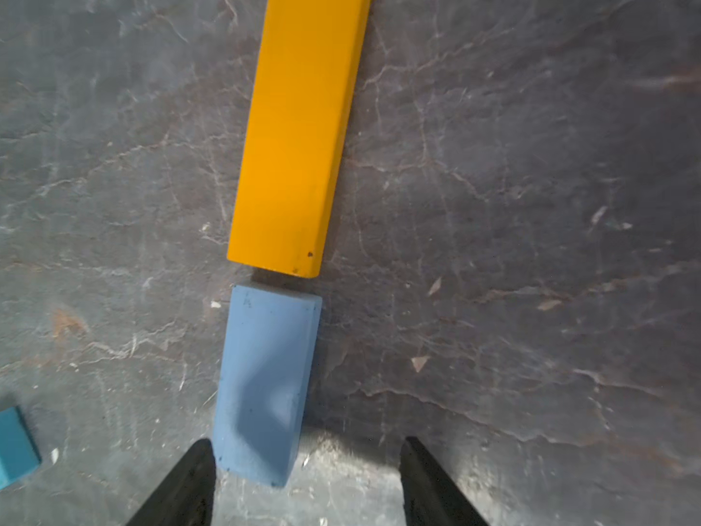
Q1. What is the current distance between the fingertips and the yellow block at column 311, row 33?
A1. I'd put it at 11.9cm.

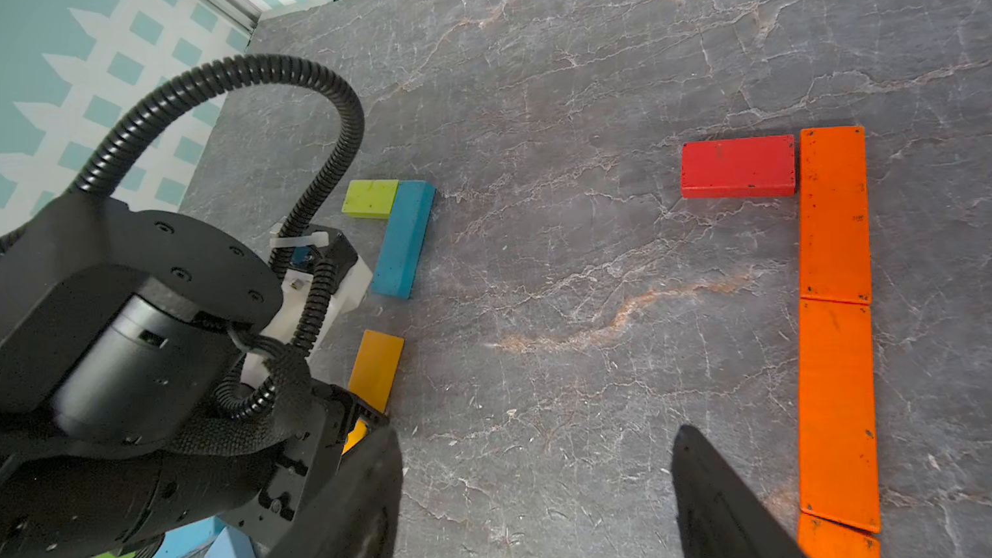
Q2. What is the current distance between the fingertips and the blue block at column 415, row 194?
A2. I'd put it at 28.9cm.

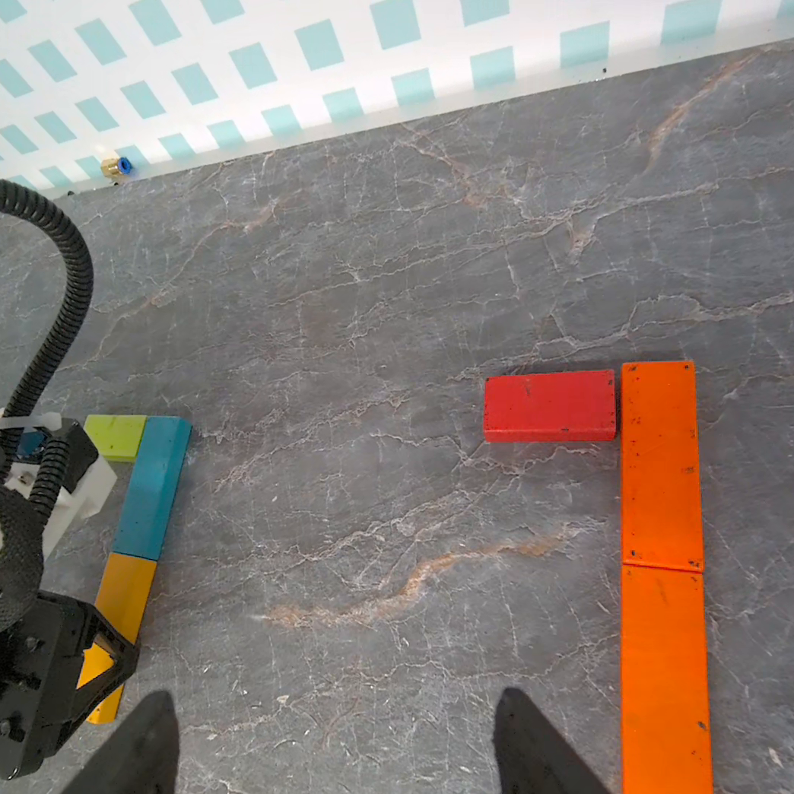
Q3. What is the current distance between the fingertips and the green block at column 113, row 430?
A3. I'd put it at 32.4cm.

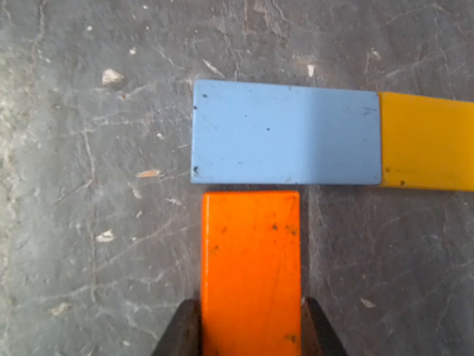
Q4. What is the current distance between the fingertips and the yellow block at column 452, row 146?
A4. I'd put it at 8.5cm.

